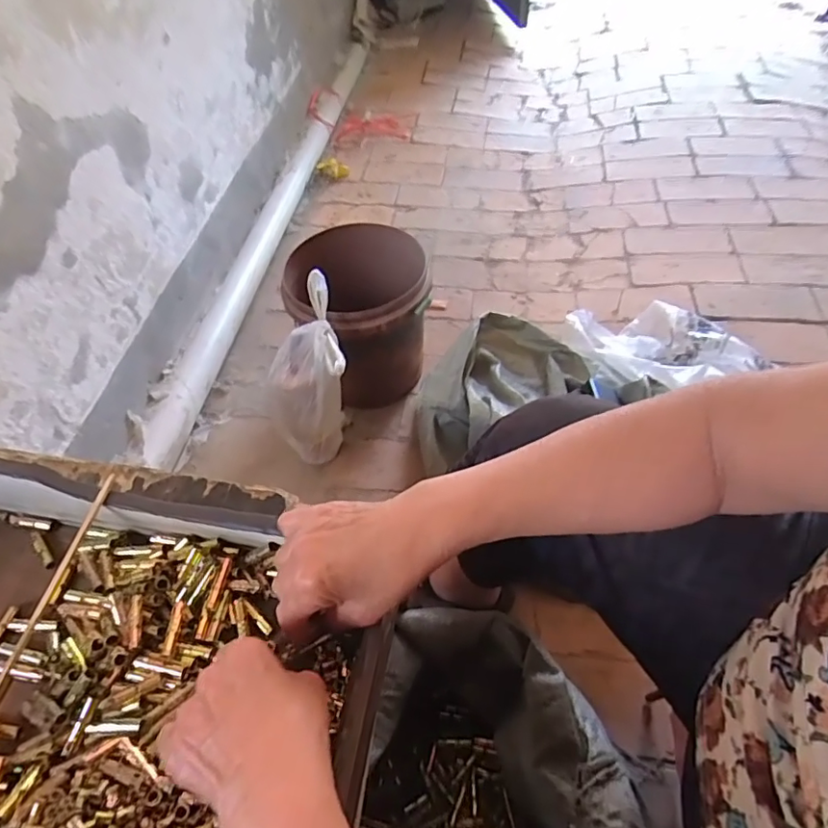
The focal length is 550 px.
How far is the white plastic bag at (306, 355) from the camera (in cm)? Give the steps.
Edge pixels: (310, 271), (308, 464)
Actual size: about 32.6 cm
Size in pixels = sqrt((310 - 308)^2 + (464 - 271)^2) = 193 px
Distance = focal length * actual size / size in pixels = 550 * 32.6 / 193 = 92.9 cm
